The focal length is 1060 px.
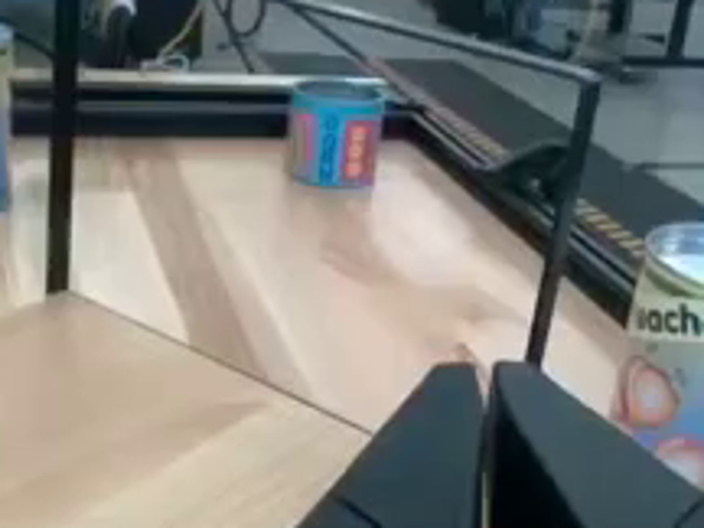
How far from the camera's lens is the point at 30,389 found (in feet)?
1.147

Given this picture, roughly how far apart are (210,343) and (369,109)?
293 millimetres

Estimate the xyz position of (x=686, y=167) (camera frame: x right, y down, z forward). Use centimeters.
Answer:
(125.8, -36.3, 395.0)

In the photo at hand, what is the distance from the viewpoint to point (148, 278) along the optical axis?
540mm

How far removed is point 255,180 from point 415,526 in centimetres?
64.5

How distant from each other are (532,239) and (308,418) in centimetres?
34.9

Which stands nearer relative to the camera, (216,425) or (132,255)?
(216,425)

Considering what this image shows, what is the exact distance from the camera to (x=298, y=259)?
1.943ft

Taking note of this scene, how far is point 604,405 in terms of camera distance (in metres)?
0.473

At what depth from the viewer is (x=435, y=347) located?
0.512 meters

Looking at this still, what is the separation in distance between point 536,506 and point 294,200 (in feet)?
1.976

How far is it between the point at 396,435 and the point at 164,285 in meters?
0.464

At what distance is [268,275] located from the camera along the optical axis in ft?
1.846

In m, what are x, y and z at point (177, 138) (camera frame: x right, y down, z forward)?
(-0.126, -0.092, 0.773)

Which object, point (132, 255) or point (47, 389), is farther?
point (132, 255)

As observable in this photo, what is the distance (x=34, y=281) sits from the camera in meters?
0.519

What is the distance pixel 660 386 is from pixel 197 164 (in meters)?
0.411

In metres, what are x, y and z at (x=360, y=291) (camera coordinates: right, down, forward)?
(0.005, 0.014, 0.558)

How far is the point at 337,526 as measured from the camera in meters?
0.070

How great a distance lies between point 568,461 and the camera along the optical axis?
81 mm
